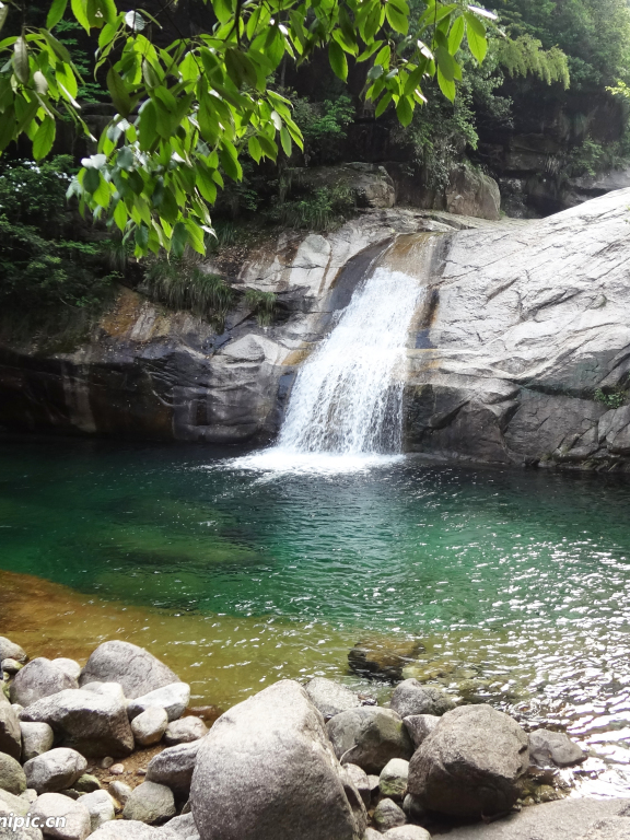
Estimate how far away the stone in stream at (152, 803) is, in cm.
396.3
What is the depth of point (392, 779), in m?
4.223
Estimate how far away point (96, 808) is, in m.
3.893
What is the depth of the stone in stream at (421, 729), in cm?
460.5
